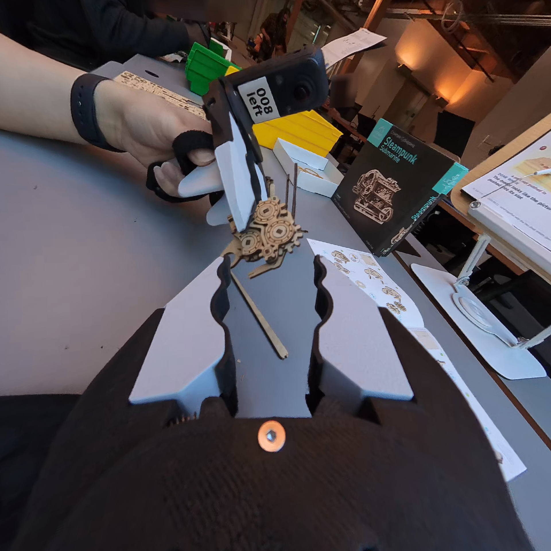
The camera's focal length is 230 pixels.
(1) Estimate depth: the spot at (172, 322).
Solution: 8.4 cm
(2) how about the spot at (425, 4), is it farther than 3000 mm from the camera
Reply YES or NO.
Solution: YES
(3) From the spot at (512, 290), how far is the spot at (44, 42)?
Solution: 207.8 cm
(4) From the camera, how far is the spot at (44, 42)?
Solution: 79.1 cm
